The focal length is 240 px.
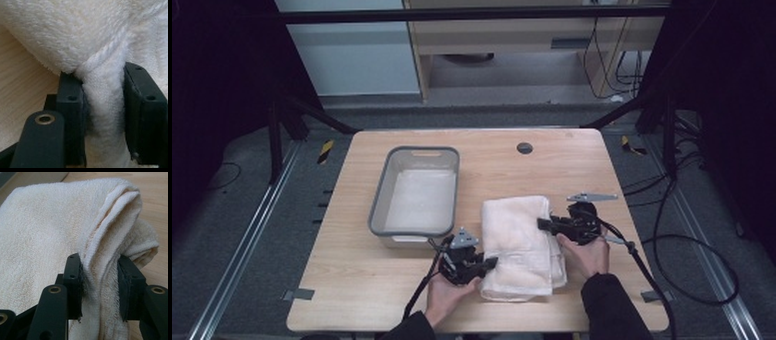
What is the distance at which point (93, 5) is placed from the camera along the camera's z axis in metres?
0.091

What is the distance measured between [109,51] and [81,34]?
0.048 feet

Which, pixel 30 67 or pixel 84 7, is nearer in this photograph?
pixel 84 7

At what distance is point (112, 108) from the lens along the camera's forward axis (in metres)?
0.091

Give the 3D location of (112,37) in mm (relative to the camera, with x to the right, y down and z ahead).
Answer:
(12, -19, 97)

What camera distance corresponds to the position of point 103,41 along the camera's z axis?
93mm

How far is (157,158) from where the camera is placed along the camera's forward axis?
0.273ft

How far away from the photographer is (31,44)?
0.087 metres

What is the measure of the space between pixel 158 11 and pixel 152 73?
0.116 ft

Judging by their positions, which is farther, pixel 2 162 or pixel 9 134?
pixel 9 134

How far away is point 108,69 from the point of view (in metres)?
0.093

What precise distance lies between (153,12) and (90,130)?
7.4cm

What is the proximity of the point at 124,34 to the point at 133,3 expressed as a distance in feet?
0.059

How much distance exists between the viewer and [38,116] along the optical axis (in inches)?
2.85

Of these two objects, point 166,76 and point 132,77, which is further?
point 166,76

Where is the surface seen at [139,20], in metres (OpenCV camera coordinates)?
(0.028, -0.033, 0.121)

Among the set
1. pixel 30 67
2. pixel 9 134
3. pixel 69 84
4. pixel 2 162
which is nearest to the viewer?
pixel 2 162

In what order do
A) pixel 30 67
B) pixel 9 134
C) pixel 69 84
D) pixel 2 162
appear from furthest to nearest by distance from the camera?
pixel 30 67, pixel 9 134, pixel 69 84, pixel 2 162

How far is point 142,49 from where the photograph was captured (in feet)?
0.406

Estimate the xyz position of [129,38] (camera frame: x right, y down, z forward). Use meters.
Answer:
(0.022, -0.022, 0.116)

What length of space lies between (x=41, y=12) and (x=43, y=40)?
0.010 meters

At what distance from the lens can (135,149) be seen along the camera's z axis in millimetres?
83

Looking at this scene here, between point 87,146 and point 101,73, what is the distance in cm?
2.9
